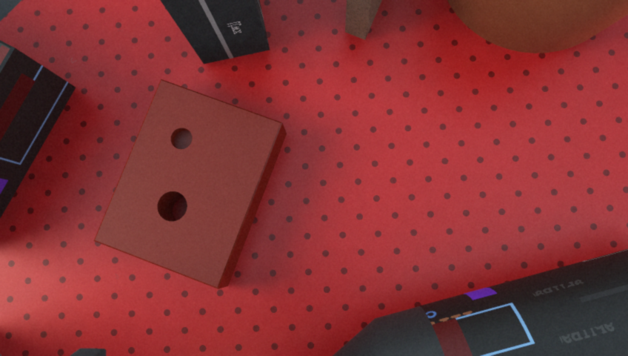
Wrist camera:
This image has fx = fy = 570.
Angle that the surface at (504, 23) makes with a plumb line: 4°
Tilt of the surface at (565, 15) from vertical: 2°
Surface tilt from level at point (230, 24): 90°
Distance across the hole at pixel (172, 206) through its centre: 1 centimetre
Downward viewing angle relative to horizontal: 82°
